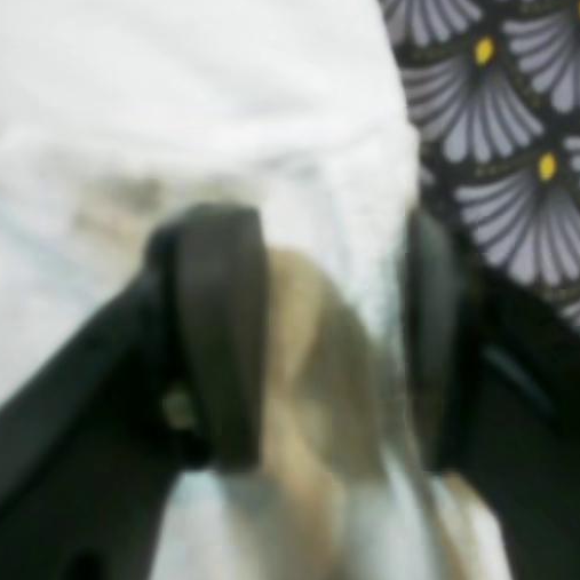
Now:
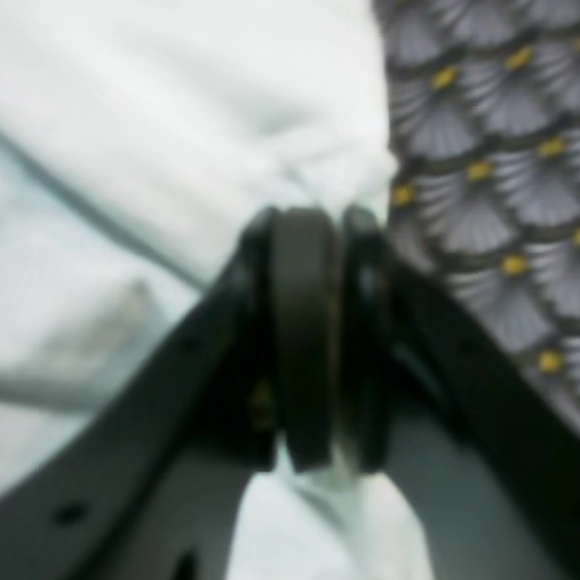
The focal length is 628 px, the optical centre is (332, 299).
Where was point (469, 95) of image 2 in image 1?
[521, 67]
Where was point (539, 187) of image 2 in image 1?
out of view
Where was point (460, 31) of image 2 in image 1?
out of view
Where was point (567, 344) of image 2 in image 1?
out of view
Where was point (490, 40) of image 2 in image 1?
out of view
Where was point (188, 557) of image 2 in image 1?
on the gripper
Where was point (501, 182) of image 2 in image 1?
out of view
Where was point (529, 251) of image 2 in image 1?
out of view
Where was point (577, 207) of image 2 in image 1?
out of view
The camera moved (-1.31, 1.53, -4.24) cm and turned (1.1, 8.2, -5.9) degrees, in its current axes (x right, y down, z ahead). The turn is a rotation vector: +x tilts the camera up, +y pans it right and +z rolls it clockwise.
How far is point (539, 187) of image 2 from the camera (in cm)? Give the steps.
Same point in image 1: out of view, so can't triangulate
Depth: about 18.1 cm
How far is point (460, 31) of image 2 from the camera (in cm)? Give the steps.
Same point in image 1: out of view, so can't triangulate
Depth: about 18.2 cm
